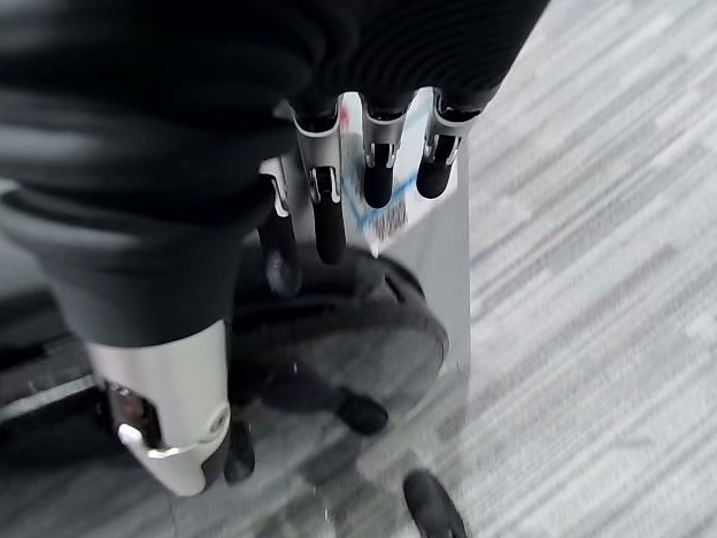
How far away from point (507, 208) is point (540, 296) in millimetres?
212

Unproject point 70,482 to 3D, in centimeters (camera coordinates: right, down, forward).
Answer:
(-13.2, 9.8, 15.6)

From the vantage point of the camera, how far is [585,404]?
0.601 m

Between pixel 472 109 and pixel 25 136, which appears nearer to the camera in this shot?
pixel 25 136

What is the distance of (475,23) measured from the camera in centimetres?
6.6

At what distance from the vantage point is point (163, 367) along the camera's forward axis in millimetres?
73

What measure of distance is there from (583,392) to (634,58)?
2.666 feet

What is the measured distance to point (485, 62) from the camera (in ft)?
0.245

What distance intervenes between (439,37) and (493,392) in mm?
673

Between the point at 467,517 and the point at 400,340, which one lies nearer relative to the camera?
the point at 400,340

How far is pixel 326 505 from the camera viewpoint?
0.632m

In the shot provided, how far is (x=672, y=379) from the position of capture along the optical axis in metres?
0.585

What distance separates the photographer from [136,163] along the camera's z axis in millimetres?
47

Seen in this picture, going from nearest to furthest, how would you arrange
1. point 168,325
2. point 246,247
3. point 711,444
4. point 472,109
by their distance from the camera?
point 168,325 < point 472,109 < point 246,247 < point 711,444

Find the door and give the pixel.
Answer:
(362, 328)

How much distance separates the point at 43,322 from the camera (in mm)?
127

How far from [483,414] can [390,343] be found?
22.24 inches

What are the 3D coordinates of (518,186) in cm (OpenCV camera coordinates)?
(35.2, -18.0, 82.6)
